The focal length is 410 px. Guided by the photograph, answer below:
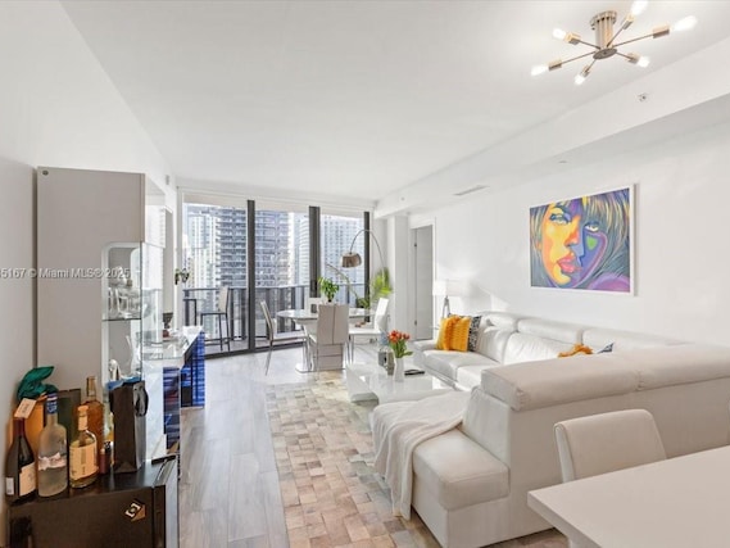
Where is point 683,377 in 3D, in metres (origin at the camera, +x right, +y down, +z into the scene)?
(1.86, 0.61, 2.36)

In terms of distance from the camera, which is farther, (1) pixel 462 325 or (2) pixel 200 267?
(2) pixel 200 267

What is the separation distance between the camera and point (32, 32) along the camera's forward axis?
1814 millimetres

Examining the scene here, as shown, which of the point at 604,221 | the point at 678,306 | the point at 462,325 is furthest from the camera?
the point at 462,325

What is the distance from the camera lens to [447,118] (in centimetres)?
373

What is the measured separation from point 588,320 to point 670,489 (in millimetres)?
3231

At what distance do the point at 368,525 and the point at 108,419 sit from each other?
144 centimetres

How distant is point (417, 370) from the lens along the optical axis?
168 inches

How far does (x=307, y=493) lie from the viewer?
2606 millimetres

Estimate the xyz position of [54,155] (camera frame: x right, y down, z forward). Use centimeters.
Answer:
(-148, -56, 201)

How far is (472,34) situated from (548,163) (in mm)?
2007

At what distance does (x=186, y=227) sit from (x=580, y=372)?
5.99m

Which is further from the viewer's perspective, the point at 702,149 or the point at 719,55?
the point at 702,149

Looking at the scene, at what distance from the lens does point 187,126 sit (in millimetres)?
3999

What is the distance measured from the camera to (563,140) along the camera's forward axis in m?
3.56

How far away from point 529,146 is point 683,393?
8.30 ft

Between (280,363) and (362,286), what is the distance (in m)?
2.58

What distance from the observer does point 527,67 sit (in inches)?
109

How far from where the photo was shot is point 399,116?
3.68 m

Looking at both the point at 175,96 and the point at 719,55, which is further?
the point at 175,96

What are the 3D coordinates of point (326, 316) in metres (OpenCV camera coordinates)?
(-0.50, 0.56, 5.44)

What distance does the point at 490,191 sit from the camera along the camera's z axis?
551cm

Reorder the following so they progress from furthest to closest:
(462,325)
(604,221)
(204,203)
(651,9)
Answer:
(204,203), (462,325), (604,221), (651,9)
